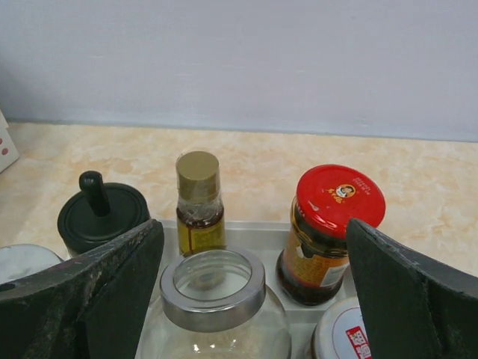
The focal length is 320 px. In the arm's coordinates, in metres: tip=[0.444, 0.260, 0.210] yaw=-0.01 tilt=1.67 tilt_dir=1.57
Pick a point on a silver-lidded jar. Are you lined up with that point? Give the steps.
Silver-lidded jar: pixel (218, 321)
Going straight down, the gripper lands at: (247, 301)
Offset right in the picture ≈ -0.017 m
Offset up in the picture ≈ -0.010 m
Picture right, in the arm's axes = (cos(yaw), sin(yaw)) = (cos(-0.01), sin(-0.01)) = (1.000, -0.010)
Picture up, in the arm's axes = (-sin(yaw), cos(yaw)) = (0.010, 1.000)
Move = offset right · picture right + offset up · picture up = -0.017 · (1.000, -0.010) + (-0.010) · (0.010, 1.000) = (-0.017, -0.010) m
New position = tip + move = (0.444, 0.260) + (-0.017, -0.010) = (0.427, 0.250) m
Distance to move = √((-0.017)² + (-0.010)²) = 0.01972 m
Lined up (within 0.02 m)? 0.01972 < 0.02, so yes
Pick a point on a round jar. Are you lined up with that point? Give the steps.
Round jar: pixel (339, 196)
Going straight down, the gripper lands at: (247, 301)
Offset right in the picture ≈ 0.063 m
Offset up in the picture ≈ 0.069 m
Picture right, in the arm's axes = (cos(yaw), sin(yaw)) = (cos(-0.01), sin(-0.01)) = (1.000, -0.010)
Picture up, in the arm's axes = (-sin(yaw), cos(yaw)) = (0.010, 1.000)
Move = offset right · picture right + offset up · picture up = 0.063 · (1.000, -0.010) + 0.069 · (0.010, 1.000) = (0.064, 0.068) m
New position = tip + move = (0.444, 0.260) + (0.064, 0.068) = (0.508, 0.328) m
Distance to move = √(0.064² + 0.068²) = 0.093 m
Lined up (within 0.02 m)? 0.093 ≥ 0.02, so no
